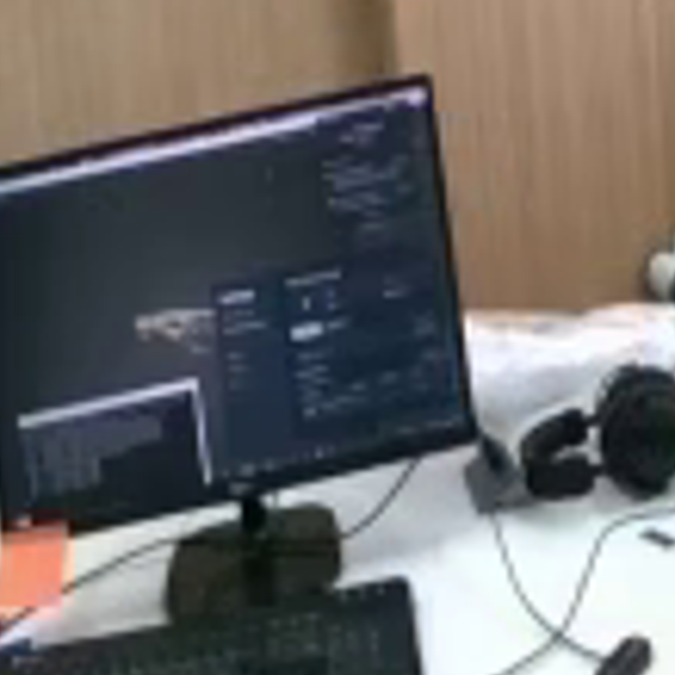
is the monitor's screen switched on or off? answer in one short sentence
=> the screen is switched on.
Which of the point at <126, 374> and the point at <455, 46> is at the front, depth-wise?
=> the point at <126, 374>
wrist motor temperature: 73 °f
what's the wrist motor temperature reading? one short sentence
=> the wrist motor temperature is 73 °f.
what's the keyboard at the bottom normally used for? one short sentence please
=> it's used for typing text and commands into a computer.
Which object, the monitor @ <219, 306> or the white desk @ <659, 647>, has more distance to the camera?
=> the monitor
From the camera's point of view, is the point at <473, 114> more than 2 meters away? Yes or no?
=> yes
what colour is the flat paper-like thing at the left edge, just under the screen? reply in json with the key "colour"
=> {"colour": "orange"}
